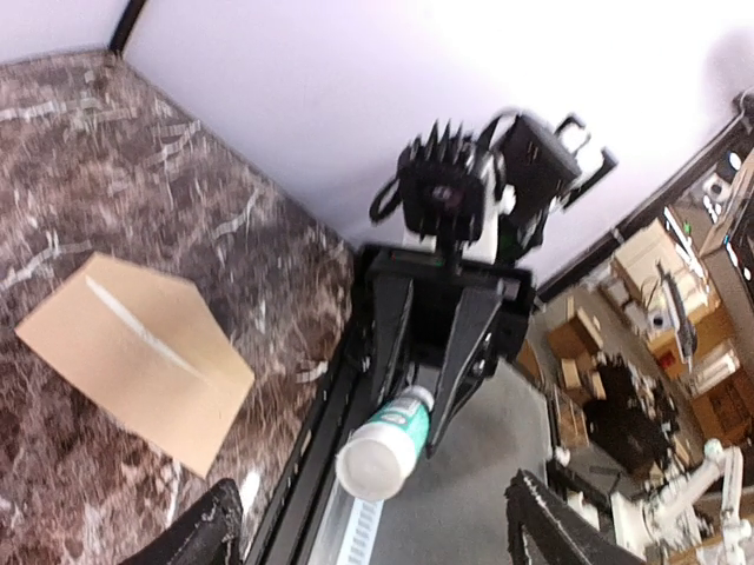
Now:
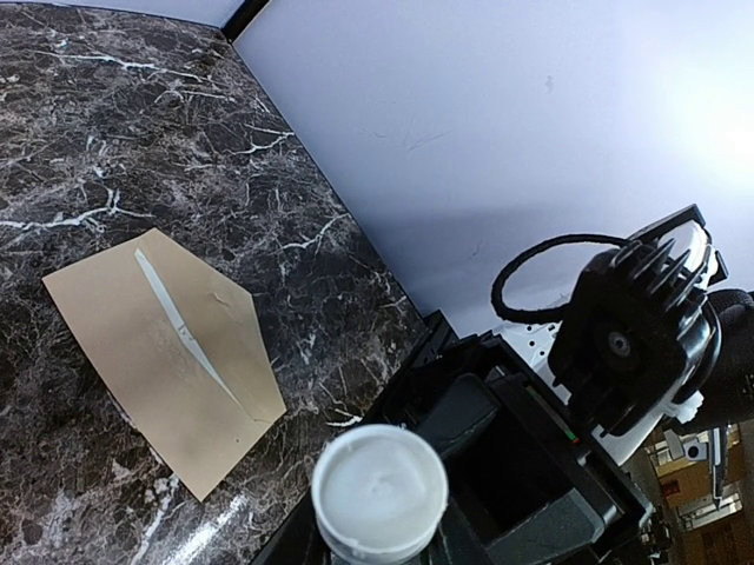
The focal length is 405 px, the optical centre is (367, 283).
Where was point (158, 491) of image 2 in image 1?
[166, 478]
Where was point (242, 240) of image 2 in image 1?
[176, 239]
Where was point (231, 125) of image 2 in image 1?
[139, 139]
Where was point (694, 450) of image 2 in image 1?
[658, 320]
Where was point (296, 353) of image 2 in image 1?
[251, 325]
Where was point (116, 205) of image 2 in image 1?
[57, 245]
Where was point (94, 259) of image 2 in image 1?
[52, 298]
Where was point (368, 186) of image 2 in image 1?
[282, 152]
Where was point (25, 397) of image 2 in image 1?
[33, 436]
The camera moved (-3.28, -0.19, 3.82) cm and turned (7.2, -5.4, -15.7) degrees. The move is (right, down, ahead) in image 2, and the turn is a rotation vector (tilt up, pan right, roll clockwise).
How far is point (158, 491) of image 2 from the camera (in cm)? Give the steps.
In image 1: (166, 478)
Lens distortion: too large to triangulate
Depth ≈ 24.9 cm
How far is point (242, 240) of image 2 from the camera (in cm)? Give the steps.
In image 1: (176, 239)
Lens distortion: too large to triangulate
Depth ≈ 45.1 cm
